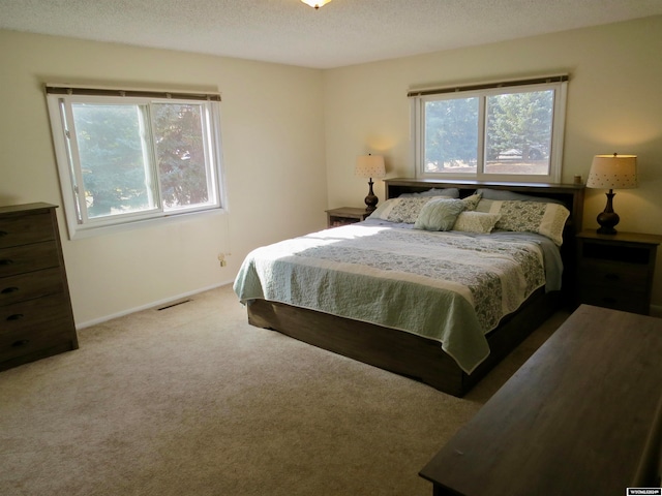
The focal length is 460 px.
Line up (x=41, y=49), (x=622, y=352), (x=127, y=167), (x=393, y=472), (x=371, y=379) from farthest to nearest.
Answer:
(x=127, y=167) → (x=41, y=49) → (x=371, y=379) → (x=393, y=472) → (x=622, y=352)

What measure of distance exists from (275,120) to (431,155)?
174 cm

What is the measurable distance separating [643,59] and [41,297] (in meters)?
4.72

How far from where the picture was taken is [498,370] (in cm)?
286

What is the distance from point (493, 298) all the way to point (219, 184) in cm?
298

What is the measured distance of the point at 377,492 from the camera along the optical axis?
1914mm

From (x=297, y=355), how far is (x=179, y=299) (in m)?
1.77

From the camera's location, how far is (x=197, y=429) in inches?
93.9

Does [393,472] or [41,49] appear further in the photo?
[41,49]

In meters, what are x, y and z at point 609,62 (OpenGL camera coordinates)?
(2.21, 1.47, -3.64)

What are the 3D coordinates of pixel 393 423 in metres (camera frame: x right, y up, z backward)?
(0.32, -0.91, -2.38)

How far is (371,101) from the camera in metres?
5.14

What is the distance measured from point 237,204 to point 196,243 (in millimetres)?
620

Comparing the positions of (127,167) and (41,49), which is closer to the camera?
(41,49)

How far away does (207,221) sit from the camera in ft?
15.0

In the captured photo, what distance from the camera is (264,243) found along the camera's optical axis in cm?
516

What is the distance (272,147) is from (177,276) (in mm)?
1748

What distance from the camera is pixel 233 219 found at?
189 inches

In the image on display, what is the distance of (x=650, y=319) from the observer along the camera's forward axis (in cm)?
188

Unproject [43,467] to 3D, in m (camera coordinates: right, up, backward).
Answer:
(-1.34, -1.02, -2.14)

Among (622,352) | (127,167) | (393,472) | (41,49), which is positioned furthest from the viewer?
(127,167)

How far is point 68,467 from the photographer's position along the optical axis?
214 centimetres

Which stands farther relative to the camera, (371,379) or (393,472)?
(371,379)
